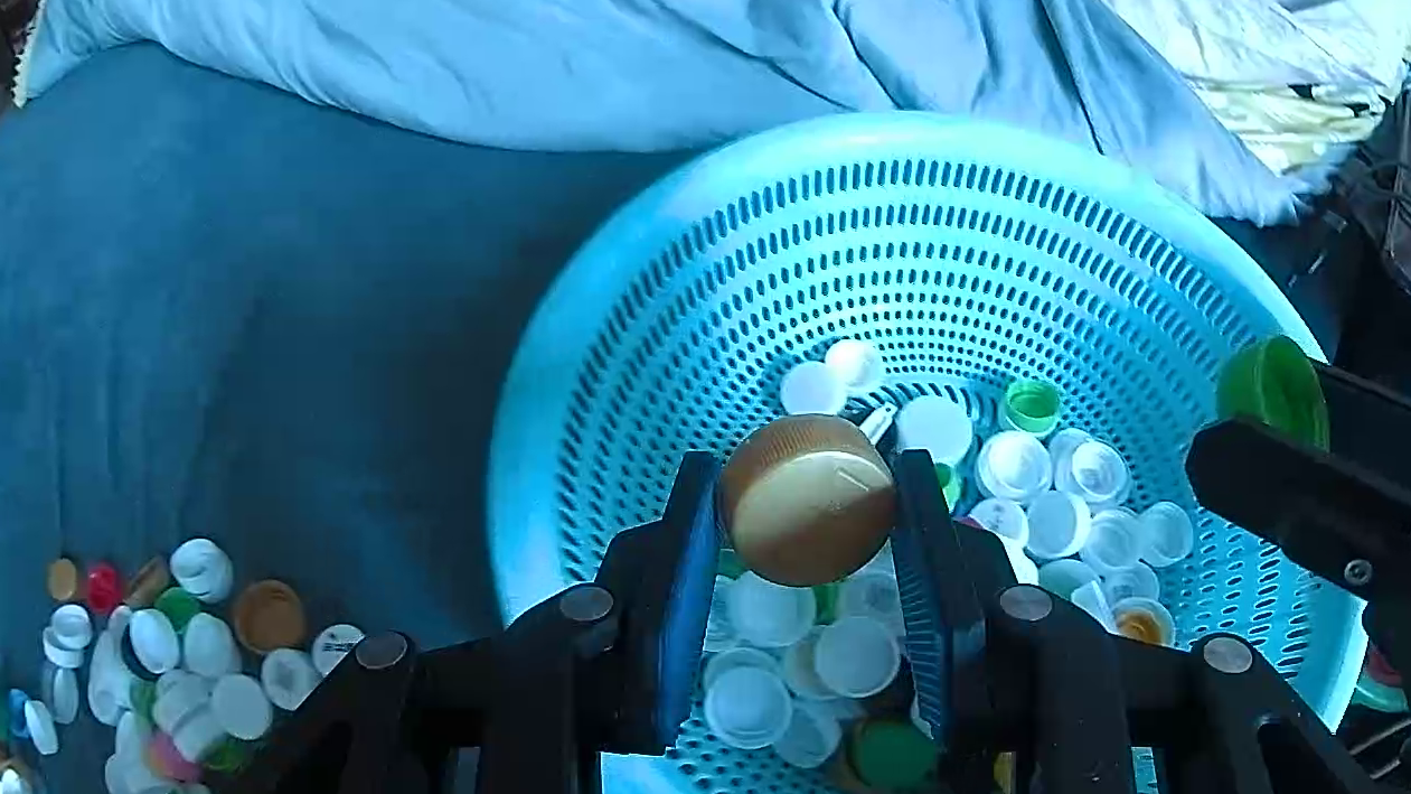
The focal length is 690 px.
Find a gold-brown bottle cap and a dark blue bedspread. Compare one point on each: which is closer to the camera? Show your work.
Gold-brown bottle cap: pixel (809, 501), depth: about 10.7 cm
Dark blue bedspread: pixel (216, 282), depth: about 37.3 cm
Depths: 10.7 < 37.3
Closer: gold-brown bottle cap
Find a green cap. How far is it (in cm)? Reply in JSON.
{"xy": [1270, 389], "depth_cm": 10.3}
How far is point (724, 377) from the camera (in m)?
0.348
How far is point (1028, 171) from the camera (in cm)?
34.3
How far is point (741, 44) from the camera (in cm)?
48.7
